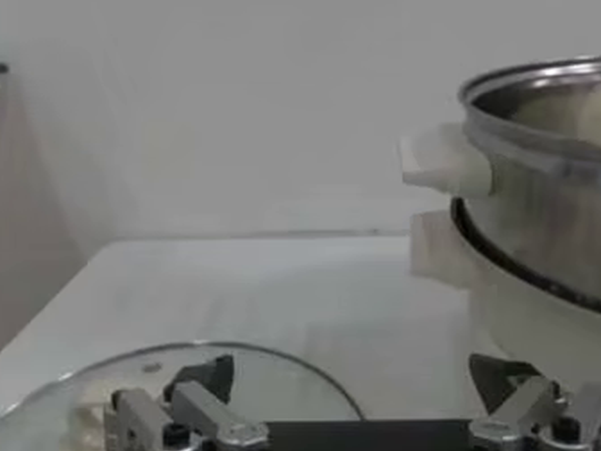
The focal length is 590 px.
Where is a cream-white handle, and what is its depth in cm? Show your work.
Pixel: (446, 165)
Edge pixels: (401, 160), (487, 160)
Size in pixels = 487 − 401 = 86 px
True size ≈ 4.7 cm
Distance from the camera = focal length × true size ÷ size in pixels = 590 × 4.7 ÷ 86 = 32.2 cm
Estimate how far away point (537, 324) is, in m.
0.291
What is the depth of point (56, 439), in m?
0.410
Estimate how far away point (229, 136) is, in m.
0.680
